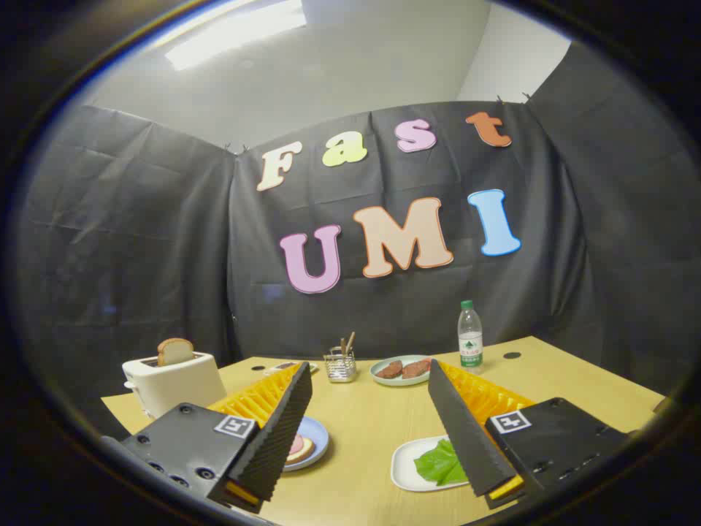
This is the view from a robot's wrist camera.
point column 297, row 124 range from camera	124.8 cm
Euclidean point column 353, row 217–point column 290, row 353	76.9 cm
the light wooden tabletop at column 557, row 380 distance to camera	31.1 cm
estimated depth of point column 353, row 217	102.7 cm
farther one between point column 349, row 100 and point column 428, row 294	Point column 349, row 100
